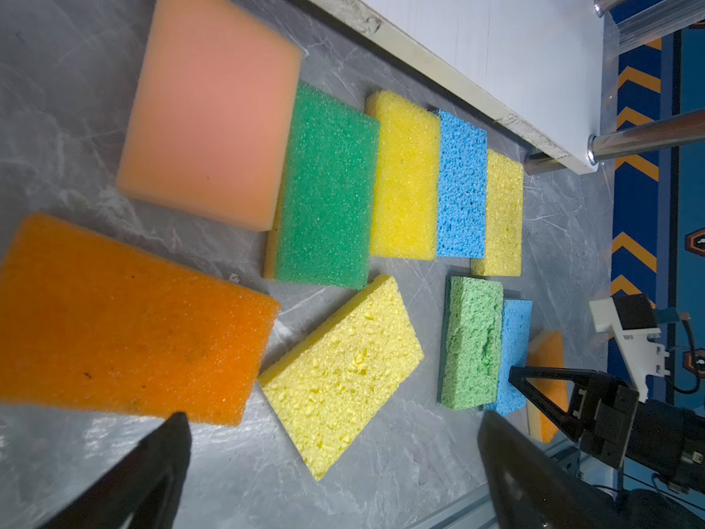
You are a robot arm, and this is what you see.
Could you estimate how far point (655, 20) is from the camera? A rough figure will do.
0.61 m from the camera.
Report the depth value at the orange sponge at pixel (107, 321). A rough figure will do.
That's 0.12 m.
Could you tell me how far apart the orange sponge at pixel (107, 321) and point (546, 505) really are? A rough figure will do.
Straight line: 0.16 m.
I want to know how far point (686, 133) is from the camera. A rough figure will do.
Somewhere near 0.29 m.
